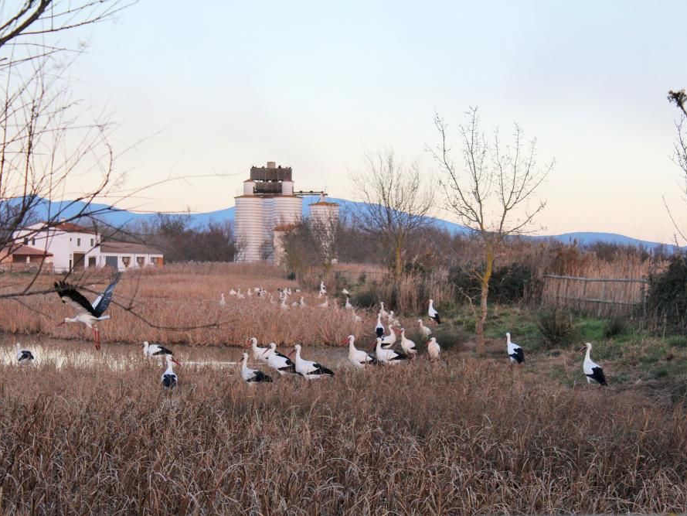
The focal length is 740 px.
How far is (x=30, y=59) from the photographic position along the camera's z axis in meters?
3.31

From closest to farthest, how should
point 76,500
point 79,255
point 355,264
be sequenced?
point 79,255, point 76,500, point 355,264

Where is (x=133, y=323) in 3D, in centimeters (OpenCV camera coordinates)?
(-487, 152, 1712)

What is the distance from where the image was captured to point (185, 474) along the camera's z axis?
4.99m

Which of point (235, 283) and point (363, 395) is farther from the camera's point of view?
point (235, 283)

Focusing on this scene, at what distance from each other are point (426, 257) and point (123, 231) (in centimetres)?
2949

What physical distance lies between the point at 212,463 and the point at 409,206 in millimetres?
20501

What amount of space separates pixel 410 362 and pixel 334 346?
18.4 ft

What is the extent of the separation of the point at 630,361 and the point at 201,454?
8.49 metres

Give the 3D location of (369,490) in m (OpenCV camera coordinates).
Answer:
(0.15, 1.41, 4.48)

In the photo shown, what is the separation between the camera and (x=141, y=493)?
4506 mm

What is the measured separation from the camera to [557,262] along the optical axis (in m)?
20.7

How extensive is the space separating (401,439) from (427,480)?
102cm

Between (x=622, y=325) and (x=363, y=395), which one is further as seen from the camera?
(x=622, y=325)

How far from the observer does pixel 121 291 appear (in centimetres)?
2149

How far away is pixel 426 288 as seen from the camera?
2239cm

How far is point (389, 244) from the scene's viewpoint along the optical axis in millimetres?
26753

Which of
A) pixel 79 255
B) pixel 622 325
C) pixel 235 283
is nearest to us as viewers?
pixel 79 255

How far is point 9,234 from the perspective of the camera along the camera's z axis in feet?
10.1

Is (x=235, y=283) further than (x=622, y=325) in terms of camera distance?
Yes

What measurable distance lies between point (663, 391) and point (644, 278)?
21.8ft

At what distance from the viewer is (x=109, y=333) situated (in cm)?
1666

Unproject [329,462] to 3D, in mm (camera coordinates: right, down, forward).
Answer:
(-99, 1447, 5238)
